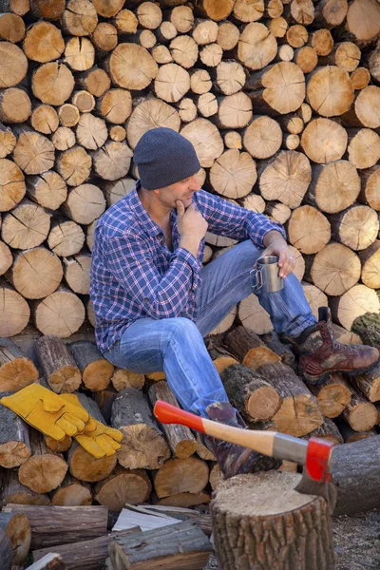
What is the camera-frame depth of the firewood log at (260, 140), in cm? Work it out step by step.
Opposite edges: (262, 115), (262, 159)
Real span parallel to the image plane ≈ 26.0 cm
Span in the image = 159 − 115 = 44 px
Focal length ≈ 690 px
Depth = focal length × real span ÷ span in the image = 690 × 26.0 ÷ 44 = 407.7 cm
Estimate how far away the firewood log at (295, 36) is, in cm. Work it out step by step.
Opposite edges: (297, 24), (297, 48)
Real span parallel to the image plane ≈ 14.1 cm
Span in the image = 48 − 24 = 24 px
Depth = focal length × real span ÷ span in the image = 690 × 14.1 ÷ 24 = 405.4 cm
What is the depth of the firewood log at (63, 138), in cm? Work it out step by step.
Opposite edges: (51, 138), (75, 138)
Real span parallel to the image plane ≈ 12.9 cm
Span in the image = 75 − 51 = 24 px
Depth = focal length × real span ÷ span in the image = 690 × 12.9 ÷ 24 = 370.9 cm
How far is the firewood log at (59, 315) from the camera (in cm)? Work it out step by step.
Opposite edges: (33, 312), (85, 312)
Real span parallel to the image plane ≈ 28.5 cm
Span in the image = 85 − 33 = 52 px
Depth = focal length × real span ÷ span in the image = 690 × 28.5 ÷ 52 = 378.2 cm
